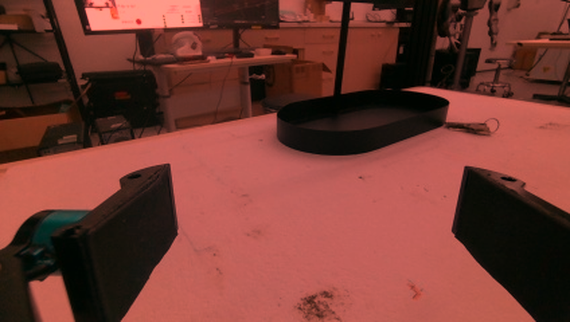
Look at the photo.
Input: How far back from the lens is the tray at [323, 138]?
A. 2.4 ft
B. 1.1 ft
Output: B. 1.1 ft
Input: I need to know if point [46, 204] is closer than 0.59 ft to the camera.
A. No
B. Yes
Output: A. No
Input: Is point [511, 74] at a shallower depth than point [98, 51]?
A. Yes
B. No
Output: B. No
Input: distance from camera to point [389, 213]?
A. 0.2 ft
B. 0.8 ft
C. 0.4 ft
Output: B. 0.8 ft
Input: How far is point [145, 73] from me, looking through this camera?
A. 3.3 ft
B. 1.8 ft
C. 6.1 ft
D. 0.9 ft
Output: C. 6.1 ft
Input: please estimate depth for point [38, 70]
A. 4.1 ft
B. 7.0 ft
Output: B. 7.0 ft
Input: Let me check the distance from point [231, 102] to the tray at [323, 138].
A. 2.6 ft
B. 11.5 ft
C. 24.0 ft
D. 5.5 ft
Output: D. 5.5 ft
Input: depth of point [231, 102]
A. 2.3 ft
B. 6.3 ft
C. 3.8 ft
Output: B. 6.3 ft
